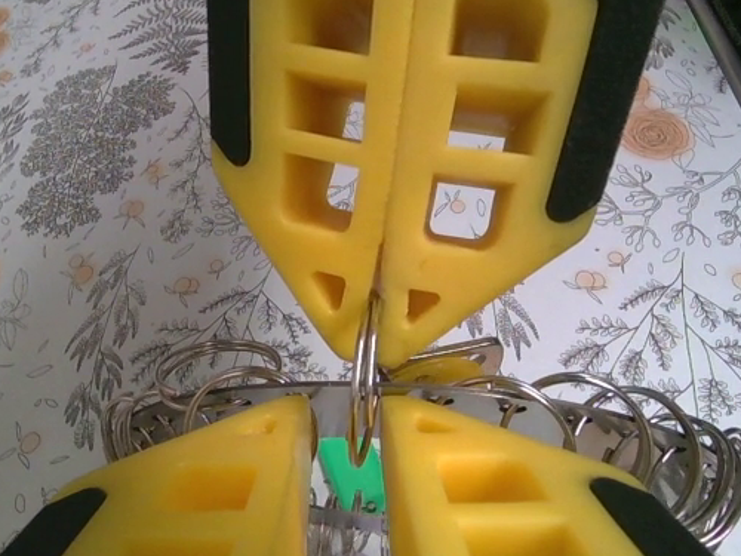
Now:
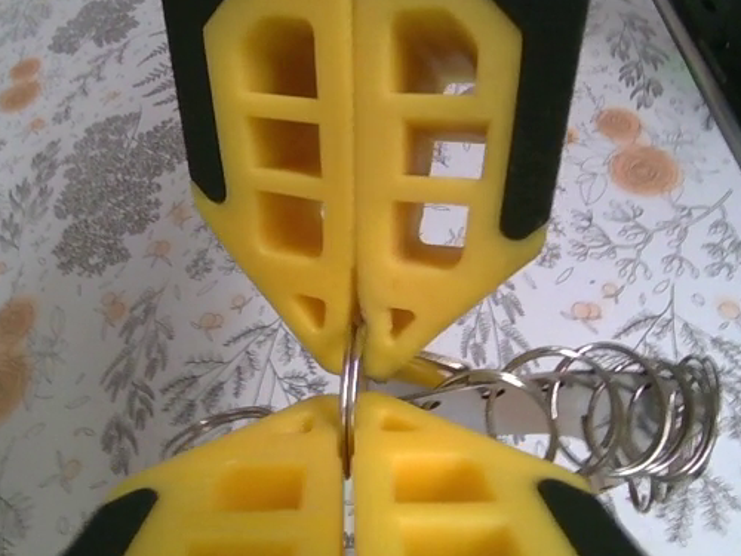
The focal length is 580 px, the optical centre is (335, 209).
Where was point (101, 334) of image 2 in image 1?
[67, 298]
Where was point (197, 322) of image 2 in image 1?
[172, 287]
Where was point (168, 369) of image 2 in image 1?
[138, 337]
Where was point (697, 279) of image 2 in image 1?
[708, 248]
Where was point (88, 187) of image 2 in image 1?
[57, 143]
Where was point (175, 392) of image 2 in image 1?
[146, 361]
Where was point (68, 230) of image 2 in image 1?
[35, 188]
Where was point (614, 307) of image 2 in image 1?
[620, 277]
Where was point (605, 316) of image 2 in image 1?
[610, 286]
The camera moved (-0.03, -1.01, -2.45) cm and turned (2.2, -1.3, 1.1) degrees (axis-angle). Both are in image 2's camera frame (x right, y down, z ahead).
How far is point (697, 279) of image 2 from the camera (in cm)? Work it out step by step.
In image 1: (708, 248)
Lens distortion: small
Corrected for the turn = (708, 248) rotated by (-2.2, 1.3, -1.1) degrees = (729, 264)
Parallax in x = 729 - 697 = 32 px
Pixels from centre = 729 - 335 = 394 px
Depth = (focal length * move right - pixels from centre * move ahead) / parallax = (580 * (-0.03) - 394 * (-2.45)) / 32 = (-17.4 - (-965.3)) / 32 = 947.9 / 32 = 29.6 cm
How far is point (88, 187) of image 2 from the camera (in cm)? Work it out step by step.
In image 1: (57, 143)
Lens distortion: small
Corrected for the turn = (57, 143) rotated by (-2.2, 1.3, -1.1) degrees = (73, 171)
Parallax in y = 171 - 187 = -16 px
Pixels from centre = 171 - 209 = -38 px
Depth = (focal length * move down - pixels from centre * move ahead) / parallax = (580 * (-1.01) - (-38) * (-2.45)) / (-16) = (-585.8 - 93.1) / (-16) = -678.9 / (-16) = 42.4 cm
